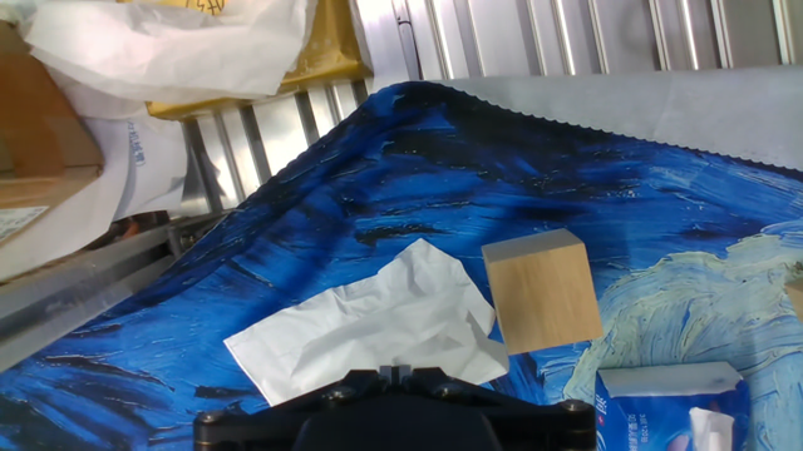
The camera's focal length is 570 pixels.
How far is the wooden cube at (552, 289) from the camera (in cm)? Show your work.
Actual span ≈ 6.1 cm
Opposite edges: (494, 302), (593, 280)
Span in the image = sqrt((593 - 494)^2 + (302 - 280)^2) = 101 px
Distance from the camera = focal length * actual span / span in the image = 570 * 6.1 / 101 = 34.4 cm
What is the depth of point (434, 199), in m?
0.39
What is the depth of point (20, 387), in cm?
42.3
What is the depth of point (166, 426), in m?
0.42
